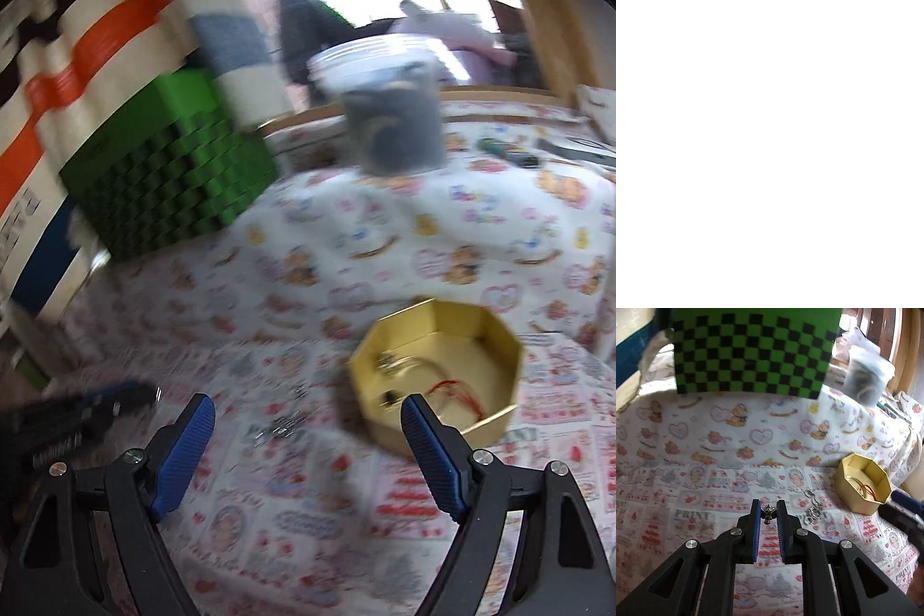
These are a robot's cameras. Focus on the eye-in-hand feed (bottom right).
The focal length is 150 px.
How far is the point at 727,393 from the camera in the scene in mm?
166

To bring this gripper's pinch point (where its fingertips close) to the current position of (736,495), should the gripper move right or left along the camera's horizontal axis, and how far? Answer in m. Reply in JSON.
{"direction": "left", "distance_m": 0.046}

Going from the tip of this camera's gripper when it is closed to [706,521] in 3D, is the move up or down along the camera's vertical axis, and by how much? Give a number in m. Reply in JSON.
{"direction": "down", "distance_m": 0.041}

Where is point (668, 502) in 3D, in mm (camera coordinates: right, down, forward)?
(-155, 60, 176)

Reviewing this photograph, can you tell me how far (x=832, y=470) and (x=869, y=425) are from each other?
121 mm

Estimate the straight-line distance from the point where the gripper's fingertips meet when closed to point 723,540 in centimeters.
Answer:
6.5

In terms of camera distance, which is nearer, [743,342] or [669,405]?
[743,342]

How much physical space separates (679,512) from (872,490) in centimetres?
36.1

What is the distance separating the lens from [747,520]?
93 millimetres

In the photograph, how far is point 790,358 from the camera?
12.3cm

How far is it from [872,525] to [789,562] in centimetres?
23.0

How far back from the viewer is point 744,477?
237 mm

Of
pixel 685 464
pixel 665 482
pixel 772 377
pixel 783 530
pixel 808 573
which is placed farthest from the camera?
pixel 685 464

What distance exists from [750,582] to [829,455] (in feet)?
0.82

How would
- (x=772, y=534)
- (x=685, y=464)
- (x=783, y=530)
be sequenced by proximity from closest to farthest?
(x=783, y=530)
(x=772, y=534)
(x=685, y=464)

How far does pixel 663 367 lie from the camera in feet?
0.61

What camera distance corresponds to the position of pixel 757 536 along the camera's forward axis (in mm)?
80

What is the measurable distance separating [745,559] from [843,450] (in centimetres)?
26.6

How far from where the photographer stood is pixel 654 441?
192mm

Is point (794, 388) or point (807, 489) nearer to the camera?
point (794, 388)

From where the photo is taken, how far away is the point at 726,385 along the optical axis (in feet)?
0.46

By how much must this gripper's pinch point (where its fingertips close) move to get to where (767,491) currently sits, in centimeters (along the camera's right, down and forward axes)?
(0.0, 0.8, 9.7)

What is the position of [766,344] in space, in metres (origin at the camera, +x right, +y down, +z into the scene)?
(-0.002, -0.117, 0.110)

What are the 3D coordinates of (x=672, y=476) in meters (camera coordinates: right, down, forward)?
(-0.170, 0.024, 0.213)

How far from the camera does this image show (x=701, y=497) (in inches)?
7.69

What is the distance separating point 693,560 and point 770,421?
0.19 metres

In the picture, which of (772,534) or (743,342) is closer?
(743,342)
